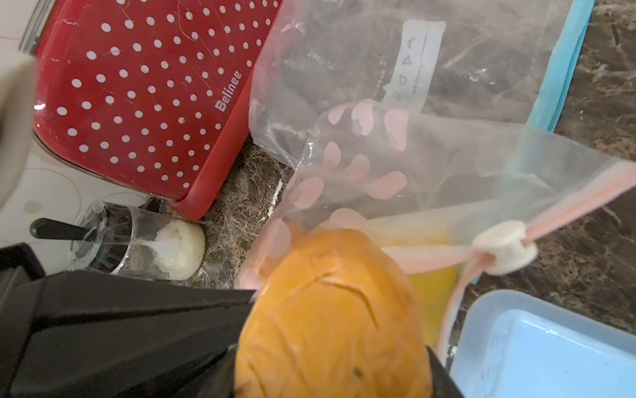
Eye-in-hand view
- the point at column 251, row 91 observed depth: 33.3 cm
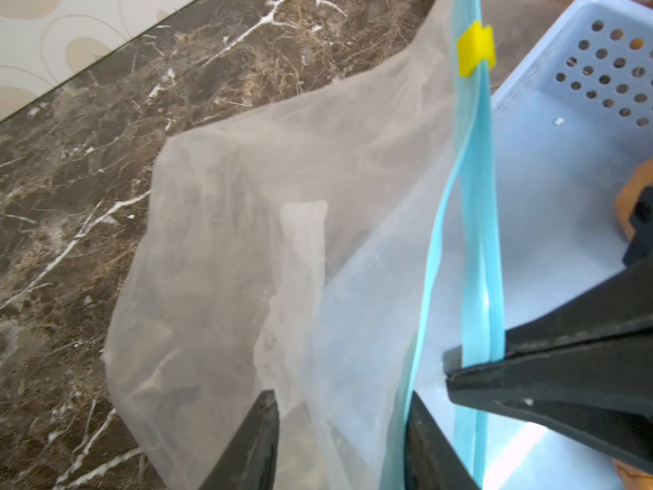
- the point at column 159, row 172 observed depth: 32.1 cm
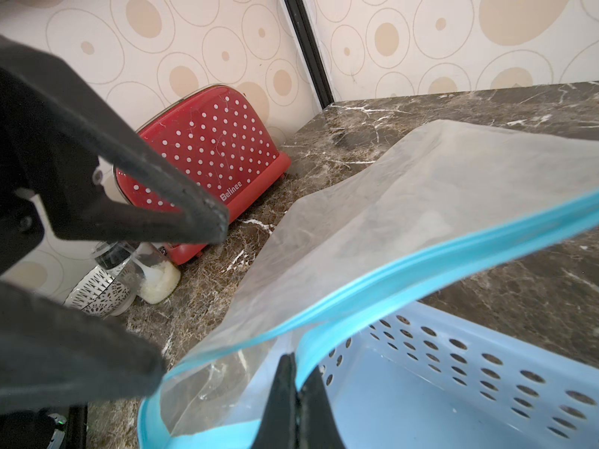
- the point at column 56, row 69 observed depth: 8.3 cm
